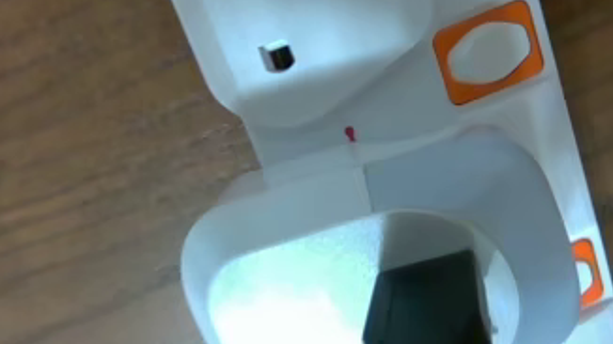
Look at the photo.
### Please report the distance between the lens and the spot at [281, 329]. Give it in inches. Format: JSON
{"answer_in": 4.5}

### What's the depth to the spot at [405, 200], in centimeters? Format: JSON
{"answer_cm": 10.0}

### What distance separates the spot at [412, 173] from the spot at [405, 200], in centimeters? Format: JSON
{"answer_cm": 0.5}

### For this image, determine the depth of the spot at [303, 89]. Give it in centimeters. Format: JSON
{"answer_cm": 12.5}

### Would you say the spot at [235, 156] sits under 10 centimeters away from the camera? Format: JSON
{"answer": false}

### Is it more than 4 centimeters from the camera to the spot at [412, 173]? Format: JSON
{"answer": true}

